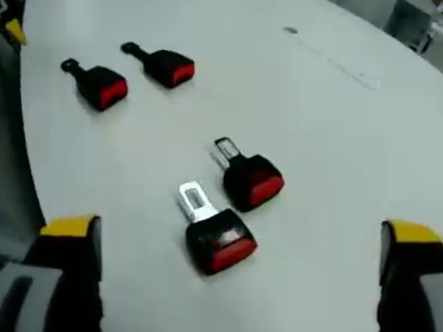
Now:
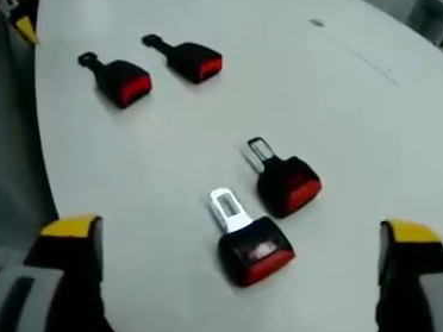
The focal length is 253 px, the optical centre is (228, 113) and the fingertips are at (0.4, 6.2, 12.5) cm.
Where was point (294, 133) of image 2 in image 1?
[264, 135]
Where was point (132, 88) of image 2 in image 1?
[110, 93]
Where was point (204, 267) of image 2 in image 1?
[172, 255]
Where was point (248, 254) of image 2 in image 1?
[212, 243]
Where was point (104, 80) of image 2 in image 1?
[84, 85]
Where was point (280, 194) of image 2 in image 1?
[243, 189]
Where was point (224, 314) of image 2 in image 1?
[191, 300]
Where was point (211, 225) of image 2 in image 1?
[179, 216]
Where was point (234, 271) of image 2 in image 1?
[199, 260]
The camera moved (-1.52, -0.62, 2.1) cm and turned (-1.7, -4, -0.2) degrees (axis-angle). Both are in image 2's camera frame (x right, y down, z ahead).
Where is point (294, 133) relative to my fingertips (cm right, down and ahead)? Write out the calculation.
Same point in image 1: (264, 135)
Lens distortion: too large to triangulate
Depth ≈ 29.6 cm
Right of the camera ≈ 7.9 cm
Down from the camera ≈ 2.5 cm
Offset = (right, down, depth) − fingertips = (7.9, 2.5, 29.6) − (0.4, 6.2, 12.5) = (7.5, -3.7, 17.1) cm
Between the fingers? no
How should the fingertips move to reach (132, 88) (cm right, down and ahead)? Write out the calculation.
Same point in image 1: (110, 93)
Lens distortion: too large to triangulate
Depth ≈ 27.7 cm
Right of the camera ≈ -11.1 cm
Down from the camera ≈ -2.9 cm
Offset = (right, down, depth) − fingertips = (-11.1, -2.9, 27.7) − (0.4, 6.2, 12.5) = (-11.5, -9.1, 15.2) cm
Between the fingers? no
